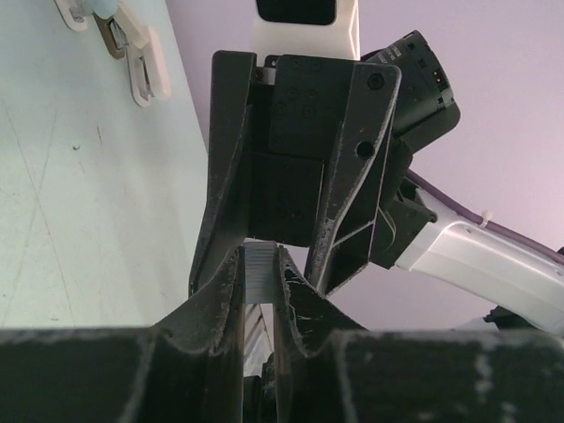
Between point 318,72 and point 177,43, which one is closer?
point 318,72

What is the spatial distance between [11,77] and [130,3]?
0.310 meters

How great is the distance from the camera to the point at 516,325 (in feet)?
1.349

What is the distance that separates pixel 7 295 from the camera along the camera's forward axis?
263 mm

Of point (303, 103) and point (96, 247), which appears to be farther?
point (96, 247)

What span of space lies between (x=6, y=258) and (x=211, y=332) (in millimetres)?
263

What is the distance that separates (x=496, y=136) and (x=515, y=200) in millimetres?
114

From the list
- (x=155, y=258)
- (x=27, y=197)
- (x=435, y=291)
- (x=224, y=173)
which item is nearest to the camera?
(x=224, y=173)

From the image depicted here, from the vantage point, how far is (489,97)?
2.243 feet

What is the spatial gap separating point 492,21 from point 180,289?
643 millimetres

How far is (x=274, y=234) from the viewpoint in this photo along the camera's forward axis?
22.5cm

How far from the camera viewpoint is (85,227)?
355 mm

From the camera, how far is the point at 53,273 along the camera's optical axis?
0.307 m

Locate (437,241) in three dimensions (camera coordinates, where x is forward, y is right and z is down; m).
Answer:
(0.325, 0.123, 0.023)

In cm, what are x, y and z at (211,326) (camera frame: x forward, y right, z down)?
(7.8, -1.4, 2.2)

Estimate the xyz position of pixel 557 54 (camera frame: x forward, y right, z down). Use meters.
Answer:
(0.658, 0.439, -0.250)

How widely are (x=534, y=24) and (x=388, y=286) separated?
0.495 metres

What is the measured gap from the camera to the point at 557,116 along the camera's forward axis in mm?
671

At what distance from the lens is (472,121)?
27.18 inches

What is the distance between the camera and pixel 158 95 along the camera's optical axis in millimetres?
506

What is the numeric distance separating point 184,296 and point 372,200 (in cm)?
37.2

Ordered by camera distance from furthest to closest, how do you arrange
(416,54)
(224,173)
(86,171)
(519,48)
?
(519,48) > (86,171) > (416,54) > (224,173)
